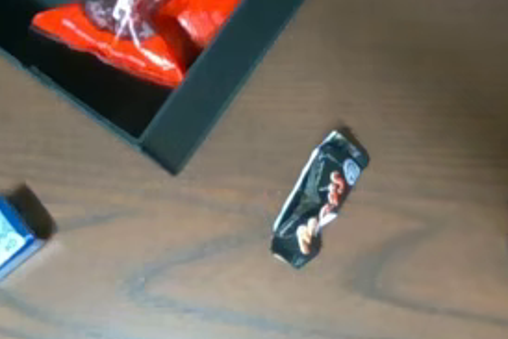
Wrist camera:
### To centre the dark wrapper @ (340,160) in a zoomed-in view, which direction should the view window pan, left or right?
right

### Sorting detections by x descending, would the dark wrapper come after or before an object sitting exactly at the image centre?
before

